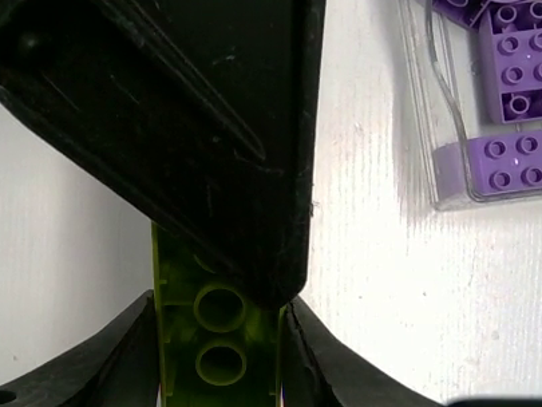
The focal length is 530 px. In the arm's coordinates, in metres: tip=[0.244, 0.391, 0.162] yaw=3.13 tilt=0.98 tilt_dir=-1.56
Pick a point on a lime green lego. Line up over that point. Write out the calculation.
Lime green lego: at (220, 342)
Spot straight below the gripper: (223, 304)
Error right in the picture ≈ 0.001 m
Error up in the picture ≈ -0.009 m
Picture right, in the arm's axes = (cos(yaw), sin(yaw)) = (cos(3.13), sin(3.13)) = (-1.000, 0.012)
Picture up, in the arm's axes = (-sin(yaw), cos(yaw)) = (-0.012, -1.000)
Move = error right × picture right + error up × picture up = 0.001 × (-1.000, 0.012) + (-0.009) × (-0.012, -1.000) = (-0.001, 0.009) m
Target = tip + move = (0.244, 0.391) + (-0.001, 0.009) = (0.243, 0.400) m
Distance to move = √((-0.001)² + 0.009²) = 0.009 m
Lined up to begin with (within 0.02 m)? 0.009 < 0.02, so yes
